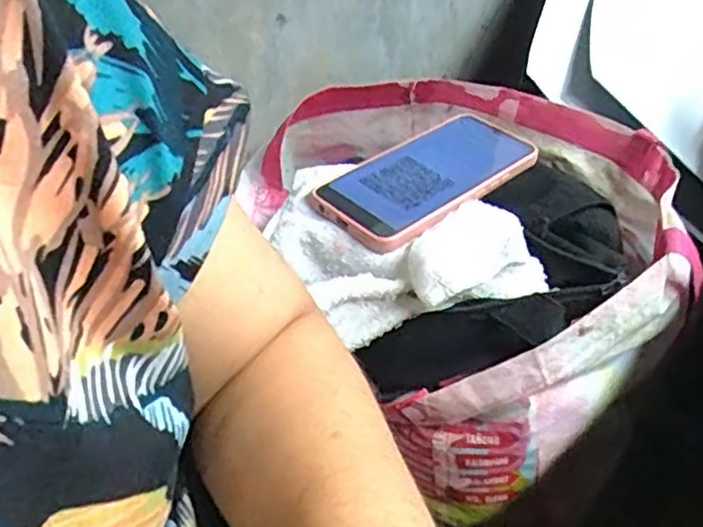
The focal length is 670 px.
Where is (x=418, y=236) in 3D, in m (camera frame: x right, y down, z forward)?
(0.043, -0.017, 0.424)

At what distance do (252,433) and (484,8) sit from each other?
86.0 centimetres

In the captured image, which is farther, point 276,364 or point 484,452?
point 484,452

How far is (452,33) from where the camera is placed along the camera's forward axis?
0.88 metres

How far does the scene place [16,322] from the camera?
0.19 meters

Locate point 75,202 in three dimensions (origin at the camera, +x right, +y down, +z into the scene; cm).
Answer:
(-8.4, -1.9, 20.9)

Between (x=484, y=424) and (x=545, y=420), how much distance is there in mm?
38

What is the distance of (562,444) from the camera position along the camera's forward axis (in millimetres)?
398

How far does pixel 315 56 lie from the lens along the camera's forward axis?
68.9 cm

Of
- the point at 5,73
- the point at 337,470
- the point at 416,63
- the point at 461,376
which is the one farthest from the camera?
the point at 416,63

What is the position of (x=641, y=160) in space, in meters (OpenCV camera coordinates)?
(0.217, -0.077, 0.485)

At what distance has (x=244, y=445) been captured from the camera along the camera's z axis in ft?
0.87

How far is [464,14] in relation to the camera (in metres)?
0.91

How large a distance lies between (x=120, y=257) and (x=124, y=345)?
0.04m

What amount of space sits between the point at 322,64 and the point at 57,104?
53.2 cm

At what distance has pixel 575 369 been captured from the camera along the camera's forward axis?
1.251 ft

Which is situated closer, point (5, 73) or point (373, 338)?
point (5, 73)

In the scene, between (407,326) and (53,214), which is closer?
(53,214)

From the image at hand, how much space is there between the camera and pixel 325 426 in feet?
0.83

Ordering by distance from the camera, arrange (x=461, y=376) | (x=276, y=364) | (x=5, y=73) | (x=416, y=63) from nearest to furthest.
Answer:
(x=5, y=73), (x=276, y=364), (x=461, y=376), (x=416, y=63)

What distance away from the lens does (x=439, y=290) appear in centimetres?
38.1

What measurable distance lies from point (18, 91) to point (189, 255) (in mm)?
78

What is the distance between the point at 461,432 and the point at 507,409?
1.36 inches
